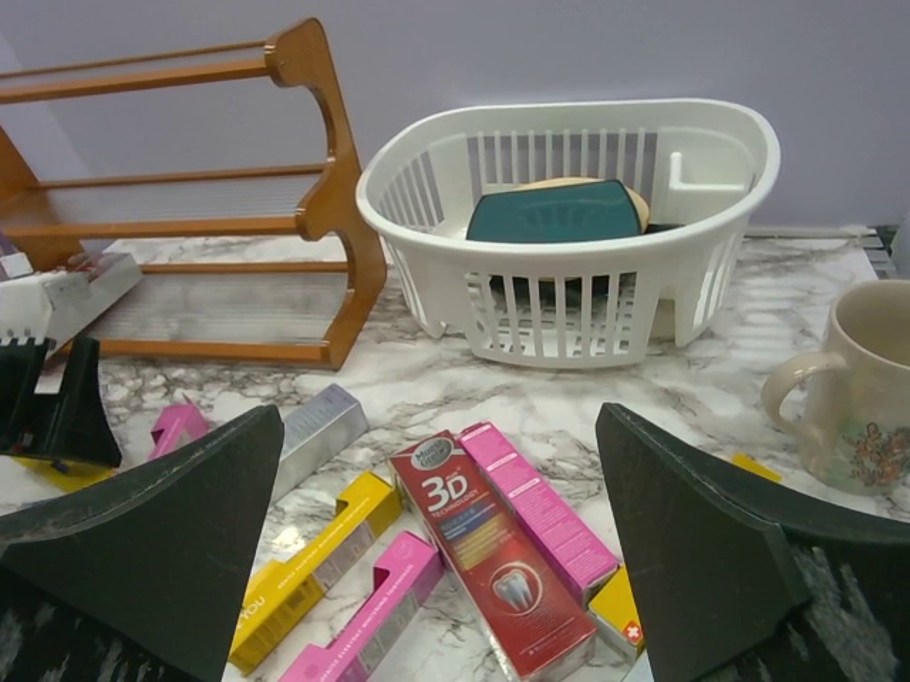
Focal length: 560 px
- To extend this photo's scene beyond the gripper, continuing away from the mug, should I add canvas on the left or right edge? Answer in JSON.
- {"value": "left"}
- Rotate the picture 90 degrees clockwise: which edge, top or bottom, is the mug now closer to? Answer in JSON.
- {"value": "bottom"}
